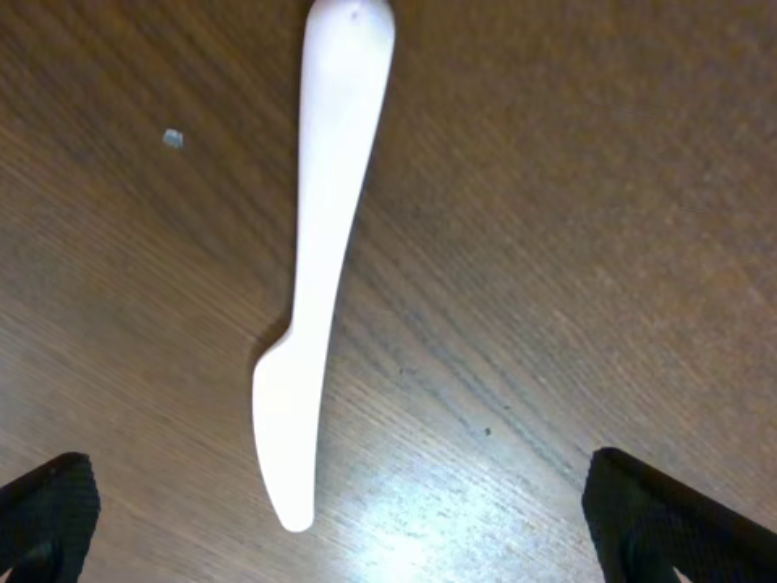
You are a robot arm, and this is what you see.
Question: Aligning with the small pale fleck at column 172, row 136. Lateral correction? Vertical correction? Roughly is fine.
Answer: 45 mm to the left and 48 mm up.

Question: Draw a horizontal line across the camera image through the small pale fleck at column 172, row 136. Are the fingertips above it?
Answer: No.

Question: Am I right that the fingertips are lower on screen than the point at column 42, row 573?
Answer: No.

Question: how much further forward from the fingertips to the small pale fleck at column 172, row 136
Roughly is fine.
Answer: Approximately 73 mm.

